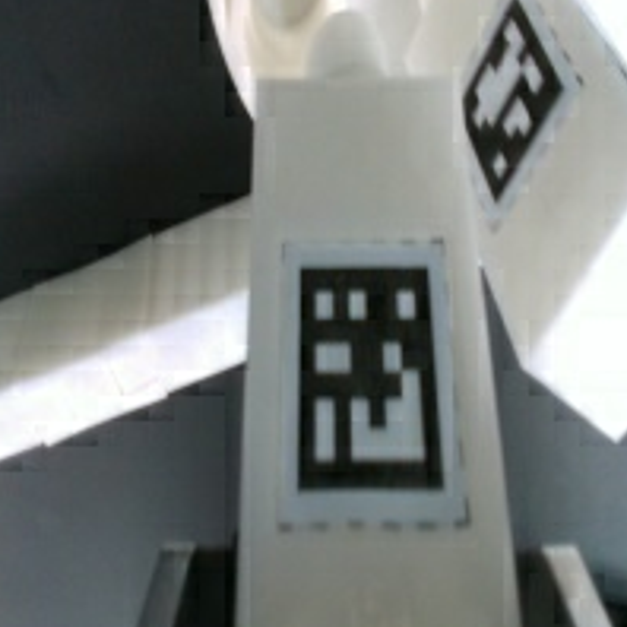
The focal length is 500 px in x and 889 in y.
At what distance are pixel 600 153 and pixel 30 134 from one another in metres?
0.18

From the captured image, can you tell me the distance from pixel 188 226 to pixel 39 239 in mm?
57

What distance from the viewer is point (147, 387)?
19.0cm

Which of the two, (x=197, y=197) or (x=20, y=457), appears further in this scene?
(x=20, y=457)

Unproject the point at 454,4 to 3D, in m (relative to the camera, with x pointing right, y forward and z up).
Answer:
(0.037, 0.131, 0.046)

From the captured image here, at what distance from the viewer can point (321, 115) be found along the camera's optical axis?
0.08 meters

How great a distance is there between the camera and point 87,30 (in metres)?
0.17

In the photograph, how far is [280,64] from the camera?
157 mm

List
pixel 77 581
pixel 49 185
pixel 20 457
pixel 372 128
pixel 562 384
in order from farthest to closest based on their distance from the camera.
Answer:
pixel 77 581 > pixel 20 457 > pixel 49 185 > pixel 562 384 > pixel 372 128

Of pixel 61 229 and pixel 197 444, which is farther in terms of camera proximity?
pixel 197 444

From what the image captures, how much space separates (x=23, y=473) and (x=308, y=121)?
23.3 centimetres

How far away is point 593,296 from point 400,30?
0.278 ft

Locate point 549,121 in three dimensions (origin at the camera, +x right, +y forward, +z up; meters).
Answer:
(0.051, 0.106, 0.023)

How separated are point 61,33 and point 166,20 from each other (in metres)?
0.03

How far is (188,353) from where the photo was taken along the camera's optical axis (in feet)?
0.61

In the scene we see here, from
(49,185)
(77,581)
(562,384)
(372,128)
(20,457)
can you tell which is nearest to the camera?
(372,128)

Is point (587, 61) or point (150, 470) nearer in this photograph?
point (587, 61)

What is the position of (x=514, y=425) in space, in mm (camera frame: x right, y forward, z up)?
(112, 275, -35)

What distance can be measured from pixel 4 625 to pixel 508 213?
0.33 meters

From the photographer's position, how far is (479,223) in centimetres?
11.9

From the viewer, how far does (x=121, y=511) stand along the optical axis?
275mm

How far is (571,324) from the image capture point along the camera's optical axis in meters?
0.10

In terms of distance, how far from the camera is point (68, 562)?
29.0cm
